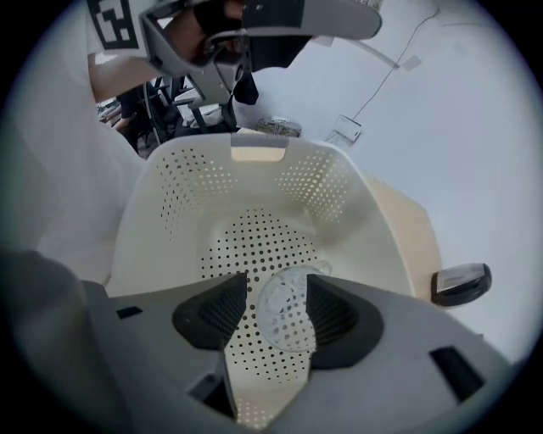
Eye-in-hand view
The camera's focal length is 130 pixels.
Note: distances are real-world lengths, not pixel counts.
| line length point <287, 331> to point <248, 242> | 17 centimetres |
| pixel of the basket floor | <254, 237> |
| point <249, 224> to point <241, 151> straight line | 14 centimetres |
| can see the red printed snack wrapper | NO |
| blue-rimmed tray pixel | not in the image |
